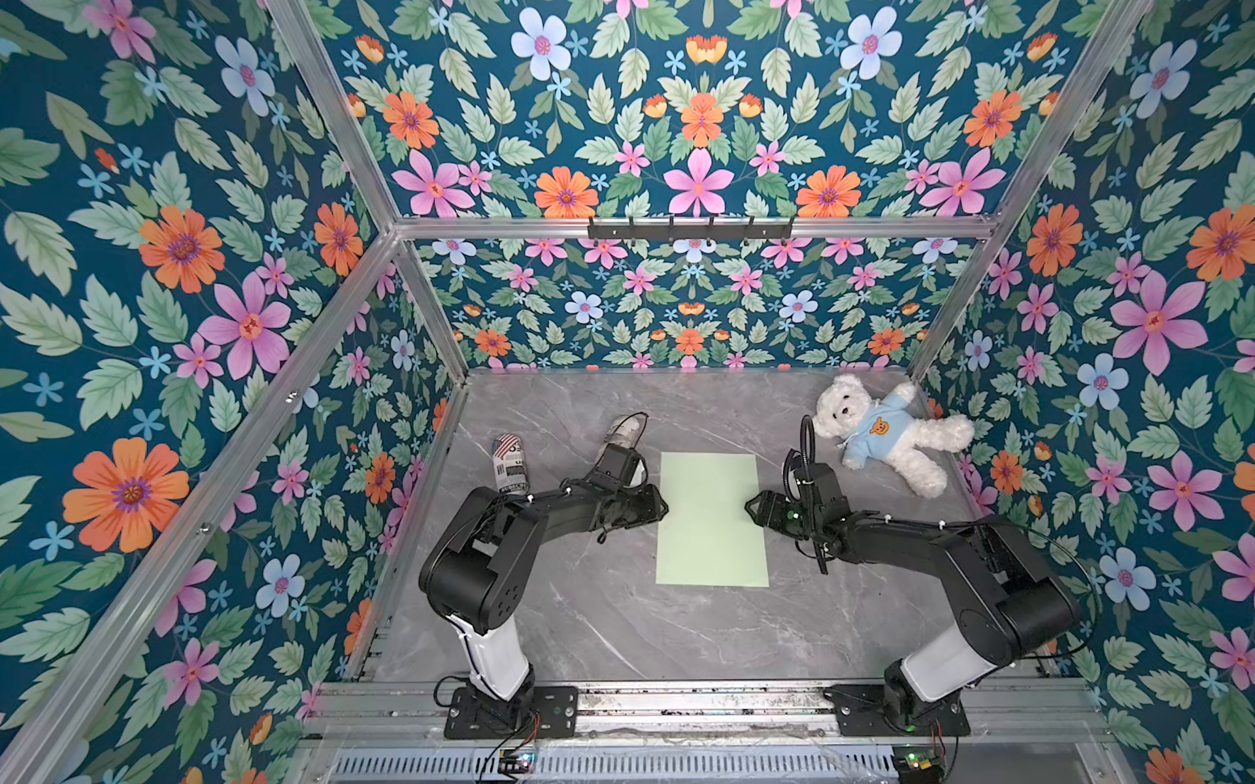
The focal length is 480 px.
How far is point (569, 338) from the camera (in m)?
1.18
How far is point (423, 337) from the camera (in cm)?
111.5
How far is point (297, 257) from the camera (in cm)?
73.9
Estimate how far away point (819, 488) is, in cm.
74.2
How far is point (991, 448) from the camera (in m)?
1.00
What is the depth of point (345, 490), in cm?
85.4
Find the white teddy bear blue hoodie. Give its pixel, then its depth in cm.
(867, 426), 102.5 cm
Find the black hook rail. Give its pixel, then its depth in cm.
(631, 232), 93.6 cm
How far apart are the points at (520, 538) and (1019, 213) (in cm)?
105.4
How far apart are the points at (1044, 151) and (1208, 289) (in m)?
0.37
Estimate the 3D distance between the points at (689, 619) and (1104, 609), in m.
0.66
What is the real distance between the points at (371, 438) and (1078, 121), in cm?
136.3
